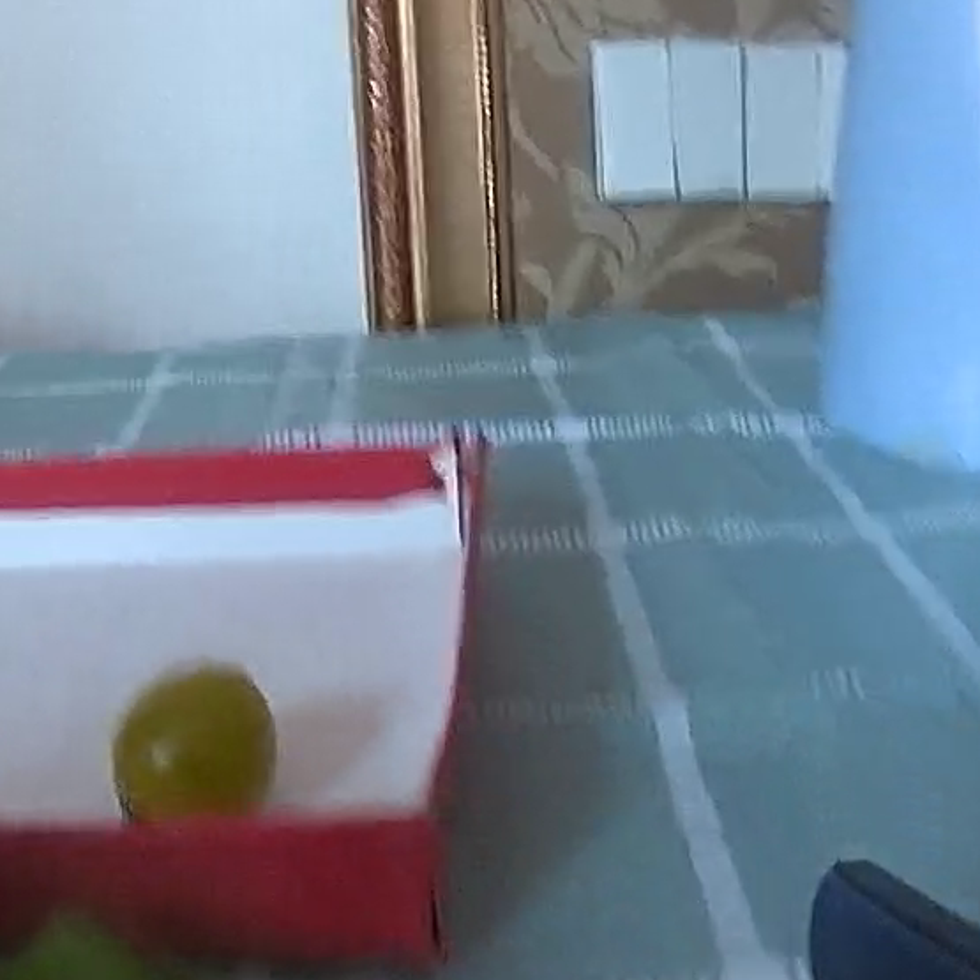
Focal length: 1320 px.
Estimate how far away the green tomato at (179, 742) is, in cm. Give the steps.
True size ≈ 3.3 cm
Opposite edges: (113, 748), (274, 735)
Size in the image = √((274 − 113)² + (748 − 735)²) = 162 px
Depth = focal length × true size ÷ size in the image = 1320 × 3.3 ÷ 162 = 26.9 cm
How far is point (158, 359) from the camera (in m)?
0.656
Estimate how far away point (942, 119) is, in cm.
43.6
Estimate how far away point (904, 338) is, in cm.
46.3
